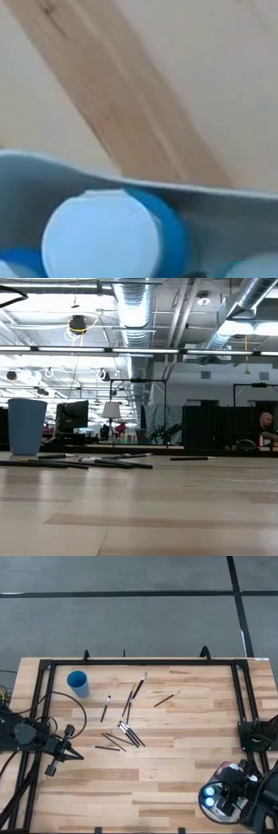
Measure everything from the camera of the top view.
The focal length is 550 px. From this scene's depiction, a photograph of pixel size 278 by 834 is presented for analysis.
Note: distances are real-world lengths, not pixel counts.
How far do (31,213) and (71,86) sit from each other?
0.081m

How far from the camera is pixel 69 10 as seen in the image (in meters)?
0.257

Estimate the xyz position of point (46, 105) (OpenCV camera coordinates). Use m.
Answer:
(-0.039, -0.014, 0.249)

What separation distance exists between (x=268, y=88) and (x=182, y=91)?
37mm

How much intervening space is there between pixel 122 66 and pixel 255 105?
0.197ft

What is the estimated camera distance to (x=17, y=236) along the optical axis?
18.6 cm

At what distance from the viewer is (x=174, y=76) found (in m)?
0.242

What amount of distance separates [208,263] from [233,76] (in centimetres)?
8.1

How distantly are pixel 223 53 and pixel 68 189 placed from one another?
0.332 feet

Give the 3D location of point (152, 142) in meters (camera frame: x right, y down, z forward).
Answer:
(0.006, 0.002, 0.237)

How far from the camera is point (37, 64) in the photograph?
0.254 m

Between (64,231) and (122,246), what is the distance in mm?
14

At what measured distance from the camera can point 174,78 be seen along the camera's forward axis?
0.242 m

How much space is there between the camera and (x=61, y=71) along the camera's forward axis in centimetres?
25.1

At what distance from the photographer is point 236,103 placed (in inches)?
9.23

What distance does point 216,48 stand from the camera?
0.241 meters

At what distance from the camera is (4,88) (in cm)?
25.4

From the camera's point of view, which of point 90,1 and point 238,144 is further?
point 90,1

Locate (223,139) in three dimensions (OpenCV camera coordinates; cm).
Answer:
(3.6, 0.0, 23.2)
